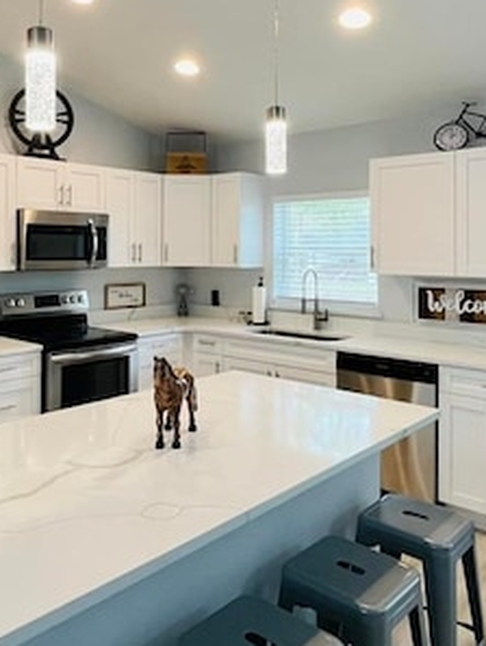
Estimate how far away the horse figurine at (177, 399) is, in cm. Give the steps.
Endpoints: (168, 360), (171, 448)
Physical size ≈ 27.1 cm
Apparent size = sqrt((171 - 168)^2 + (448 - 360)^2) = 88 px
Focal length ≈ 600 px
Distance from the camera = focal length * physical size / apparent size = 600 * 27.1 / 88 = 184.8 cm
